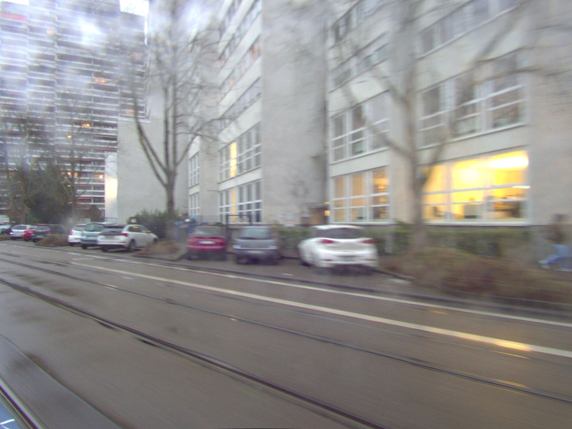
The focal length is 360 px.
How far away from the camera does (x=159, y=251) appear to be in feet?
53.3

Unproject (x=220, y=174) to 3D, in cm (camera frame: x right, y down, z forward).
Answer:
(-601, -359, 3237)

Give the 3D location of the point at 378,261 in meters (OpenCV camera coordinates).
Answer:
(2.51, 1.26, 10.03)

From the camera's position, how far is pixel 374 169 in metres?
19.2

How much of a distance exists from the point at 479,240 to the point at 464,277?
6555 mm

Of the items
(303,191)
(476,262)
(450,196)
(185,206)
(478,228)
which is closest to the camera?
(476,262)

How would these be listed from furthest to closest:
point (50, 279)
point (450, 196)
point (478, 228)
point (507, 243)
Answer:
point (450, 196) > point (478, 228) > point (507, 243) > point (50, 279)

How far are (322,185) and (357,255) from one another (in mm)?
14948

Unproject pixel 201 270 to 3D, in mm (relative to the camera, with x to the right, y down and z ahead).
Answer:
(-2913, 1882, 12069)

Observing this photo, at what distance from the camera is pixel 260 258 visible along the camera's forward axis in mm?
12637

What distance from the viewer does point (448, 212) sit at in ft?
56.3

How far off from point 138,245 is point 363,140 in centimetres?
1555

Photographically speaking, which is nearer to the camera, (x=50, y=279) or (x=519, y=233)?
(x=50, y=279)

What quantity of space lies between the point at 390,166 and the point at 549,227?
25.0ft

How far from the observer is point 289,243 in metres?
19.1

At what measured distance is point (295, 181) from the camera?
78.7 feet

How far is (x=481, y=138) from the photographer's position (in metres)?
15.6

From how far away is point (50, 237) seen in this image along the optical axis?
26.7m

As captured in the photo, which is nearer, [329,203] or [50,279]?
[50,279]

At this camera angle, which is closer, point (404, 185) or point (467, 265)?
point (467, 265)

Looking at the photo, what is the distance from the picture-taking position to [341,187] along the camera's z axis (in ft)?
76.1

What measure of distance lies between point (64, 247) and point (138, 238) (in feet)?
25.5

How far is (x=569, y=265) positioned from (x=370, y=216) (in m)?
9.26
